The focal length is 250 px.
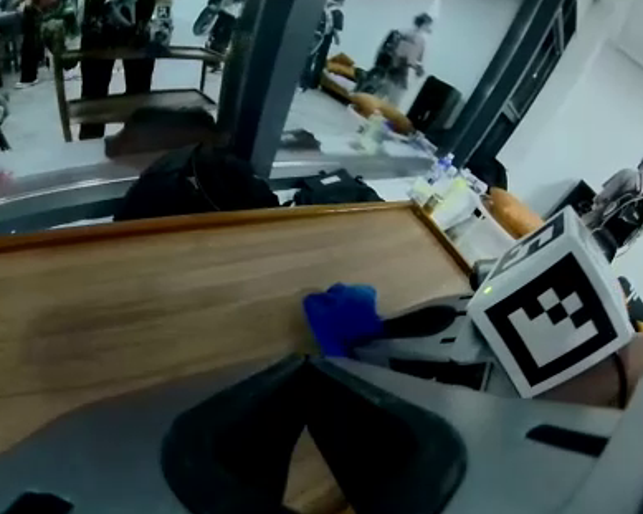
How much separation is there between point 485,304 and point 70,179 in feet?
2.677

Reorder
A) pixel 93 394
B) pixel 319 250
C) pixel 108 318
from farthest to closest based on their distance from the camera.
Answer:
pixel 319 250 → pixel 108 318 → pixel 93 394

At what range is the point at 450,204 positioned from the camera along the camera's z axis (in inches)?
50.31

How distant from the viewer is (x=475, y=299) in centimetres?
12.1

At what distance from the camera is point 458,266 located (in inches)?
15.38

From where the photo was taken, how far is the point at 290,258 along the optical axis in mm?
271

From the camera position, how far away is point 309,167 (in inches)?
34.53

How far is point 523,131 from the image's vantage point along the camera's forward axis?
1.886 metres

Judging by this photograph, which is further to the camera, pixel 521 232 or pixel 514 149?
pixel 514 149

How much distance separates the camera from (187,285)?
0.673 feet

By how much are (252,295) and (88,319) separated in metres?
0.143

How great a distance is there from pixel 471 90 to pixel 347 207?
68.01 inches

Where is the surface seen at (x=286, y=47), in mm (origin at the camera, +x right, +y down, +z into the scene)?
(-64, -428, 405)

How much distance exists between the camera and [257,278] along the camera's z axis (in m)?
0.241

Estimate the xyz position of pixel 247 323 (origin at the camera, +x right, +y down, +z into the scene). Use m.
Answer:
(-0.065, 0.059, 0.211)

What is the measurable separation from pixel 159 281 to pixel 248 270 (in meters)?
0.085

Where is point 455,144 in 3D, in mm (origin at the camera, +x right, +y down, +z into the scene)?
(994, -802, 1615)

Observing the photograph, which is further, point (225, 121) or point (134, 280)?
point (225, 121)

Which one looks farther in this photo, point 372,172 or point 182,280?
point 372,172

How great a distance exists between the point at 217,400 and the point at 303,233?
0.246 m

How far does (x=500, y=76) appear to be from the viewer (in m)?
1.237

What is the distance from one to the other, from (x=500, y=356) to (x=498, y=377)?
0.018m

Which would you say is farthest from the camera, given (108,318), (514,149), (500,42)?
(514,149)
